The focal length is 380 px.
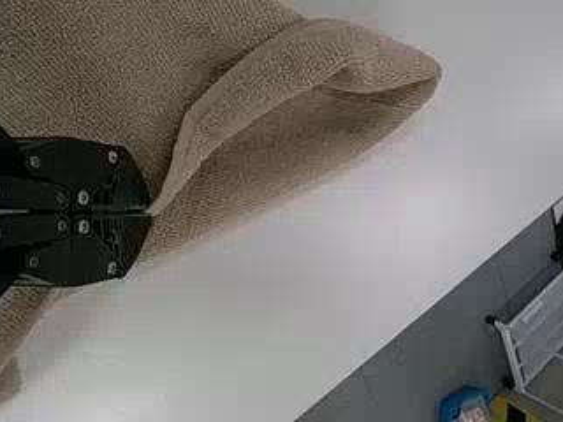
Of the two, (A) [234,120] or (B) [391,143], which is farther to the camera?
(B) [391,143]

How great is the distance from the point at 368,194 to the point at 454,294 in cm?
148.6

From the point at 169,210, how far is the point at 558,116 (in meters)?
0.402

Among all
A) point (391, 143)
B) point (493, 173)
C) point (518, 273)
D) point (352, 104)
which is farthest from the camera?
point (518, 273)

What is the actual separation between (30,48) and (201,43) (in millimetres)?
85

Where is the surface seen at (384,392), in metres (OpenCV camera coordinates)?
(0.402, 0.714, 1.495)

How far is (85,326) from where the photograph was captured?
22.6cm

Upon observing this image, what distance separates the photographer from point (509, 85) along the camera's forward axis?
0.356 metres

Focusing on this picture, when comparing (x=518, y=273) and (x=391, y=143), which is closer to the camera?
(x=391, y=143)

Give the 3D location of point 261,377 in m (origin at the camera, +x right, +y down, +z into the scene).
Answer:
(-0.015, 0.122, 0.280)

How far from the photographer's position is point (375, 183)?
0.305m

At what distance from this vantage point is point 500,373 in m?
1.816

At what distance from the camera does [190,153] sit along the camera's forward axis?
0.678 ft

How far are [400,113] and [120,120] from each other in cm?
17.9

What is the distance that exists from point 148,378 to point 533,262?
201.6cm

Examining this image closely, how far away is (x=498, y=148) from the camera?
360 millimetres

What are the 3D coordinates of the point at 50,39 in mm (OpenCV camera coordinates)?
(-116, -86, 189)

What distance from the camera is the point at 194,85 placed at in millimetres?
222

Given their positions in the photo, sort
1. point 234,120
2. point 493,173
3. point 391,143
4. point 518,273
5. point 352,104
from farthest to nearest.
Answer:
point 518,273, point 493,173, point 391,143, point 352,104, point 234,120

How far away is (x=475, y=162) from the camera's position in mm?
350

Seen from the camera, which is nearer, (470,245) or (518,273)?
(470,245)

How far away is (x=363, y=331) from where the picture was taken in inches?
12.43

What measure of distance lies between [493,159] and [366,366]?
4.114 ft
